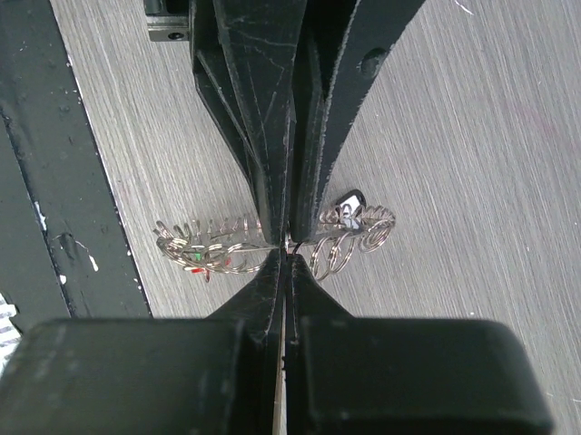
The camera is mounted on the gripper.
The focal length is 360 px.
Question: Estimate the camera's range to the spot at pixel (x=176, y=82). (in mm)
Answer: The camera depth at the spot at pixel (x=176, y=82) is 307 millimetres.

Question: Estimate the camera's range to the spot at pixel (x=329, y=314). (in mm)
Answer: The camera depth at the spot at pixel (x=329, y=314) is 81 millimetres.

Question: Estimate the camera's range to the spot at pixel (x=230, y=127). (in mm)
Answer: The camera depth at the spot at pixel (x=230, y=127) is 149 millimetres.

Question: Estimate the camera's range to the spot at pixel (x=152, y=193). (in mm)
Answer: The camera depth at the spot at pixel (x=152, y=193) is 305 millimetres.

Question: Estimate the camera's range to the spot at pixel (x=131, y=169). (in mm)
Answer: The camera depth at the spot at pixel (x=131, y=169) is 302 millimetres.

